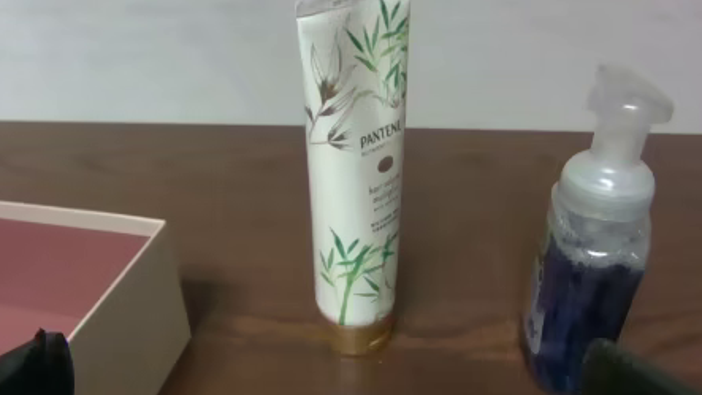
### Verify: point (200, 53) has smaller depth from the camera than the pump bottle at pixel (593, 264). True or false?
false

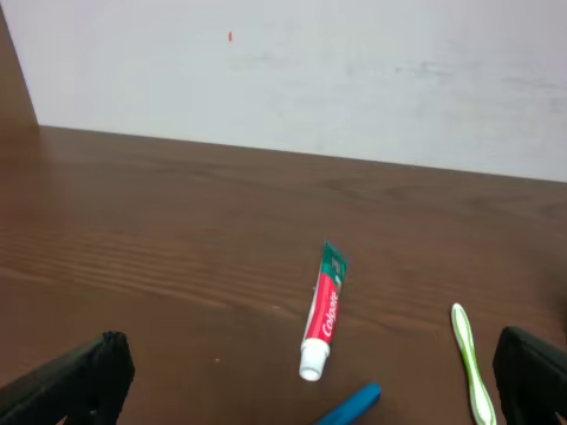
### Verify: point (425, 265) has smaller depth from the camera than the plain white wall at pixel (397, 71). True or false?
true

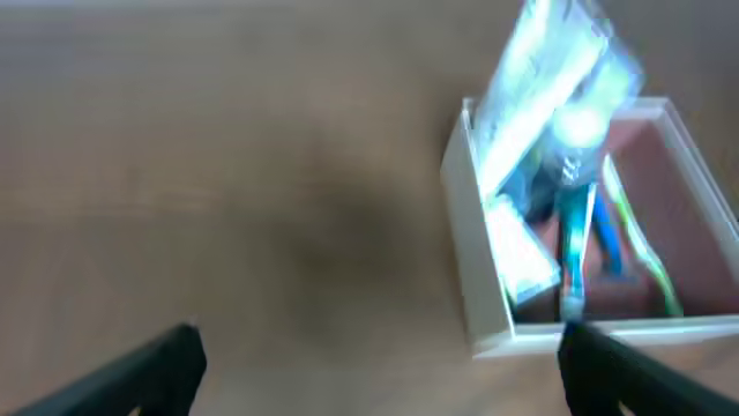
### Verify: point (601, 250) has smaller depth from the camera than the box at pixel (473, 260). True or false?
false

